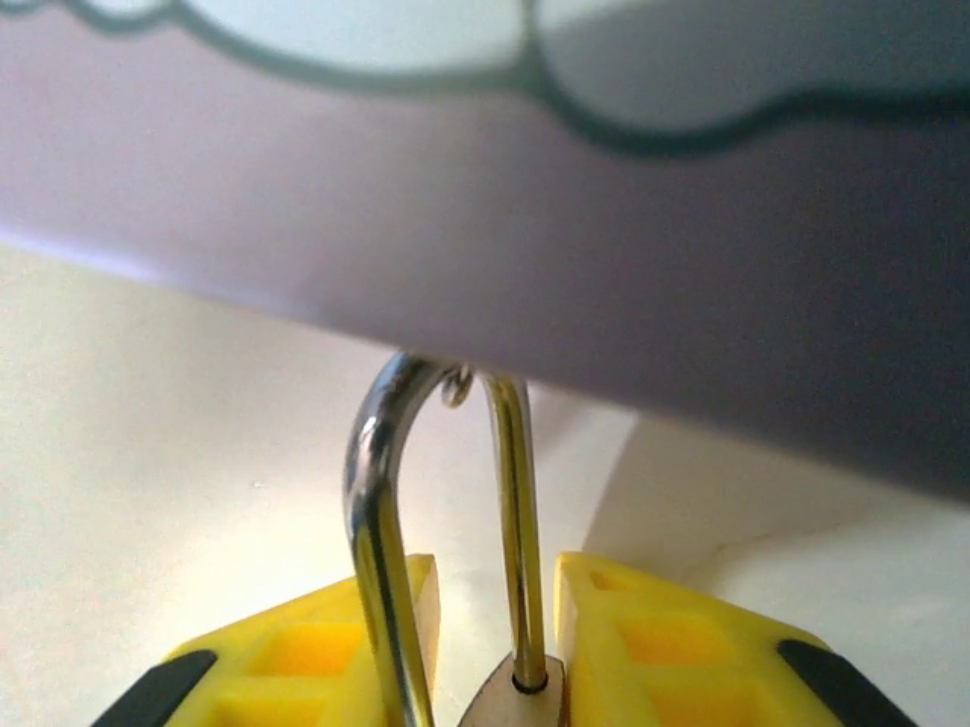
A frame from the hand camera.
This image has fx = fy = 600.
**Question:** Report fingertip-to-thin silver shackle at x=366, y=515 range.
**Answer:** Approx. 4.1 cm.

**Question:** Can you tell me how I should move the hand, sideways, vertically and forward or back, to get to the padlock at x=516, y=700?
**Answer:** Right 0.3 cm, down 0.9 cm and back 1.4 cm.

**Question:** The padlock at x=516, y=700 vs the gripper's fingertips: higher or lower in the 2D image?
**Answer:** Lower.

